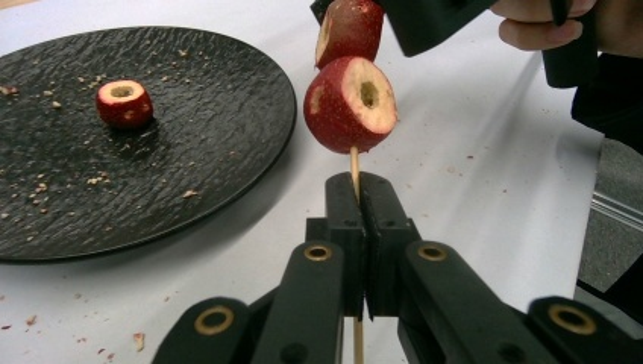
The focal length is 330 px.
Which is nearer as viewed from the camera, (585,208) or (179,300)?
(179,300)

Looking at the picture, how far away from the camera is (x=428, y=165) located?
0.214 m

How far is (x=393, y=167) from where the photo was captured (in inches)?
8.29

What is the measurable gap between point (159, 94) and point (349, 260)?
0.676 ft

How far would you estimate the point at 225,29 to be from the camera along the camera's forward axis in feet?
1.045

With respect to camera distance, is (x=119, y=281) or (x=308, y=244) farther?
(x=119, y=281)

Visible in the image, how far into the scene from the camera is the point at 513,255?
0.174 meters

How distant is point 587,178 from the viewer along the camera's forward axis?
0.217 metres

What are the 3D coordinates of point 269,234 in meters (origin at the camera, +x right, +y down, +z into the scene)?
(-0.028, 0.027, 0.172)

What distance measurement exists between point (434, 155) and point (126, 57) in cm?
23.6

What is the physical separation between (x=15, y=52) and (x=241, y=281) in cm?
22.9

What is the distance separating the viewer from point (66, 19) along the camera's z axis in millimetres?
306

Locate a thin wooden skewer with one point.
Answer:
[352,161]

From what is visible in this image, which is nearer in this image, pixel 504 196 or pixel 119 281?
pixel 119 281

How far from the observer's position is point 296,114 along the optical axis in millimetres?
202

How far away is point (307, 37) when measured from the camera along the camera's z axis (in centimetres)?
32.1

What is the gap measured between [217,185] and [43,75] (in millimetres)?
164

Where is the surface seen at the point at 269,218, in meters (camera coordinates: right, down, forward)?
(-0.028, 0.020, 0.178)
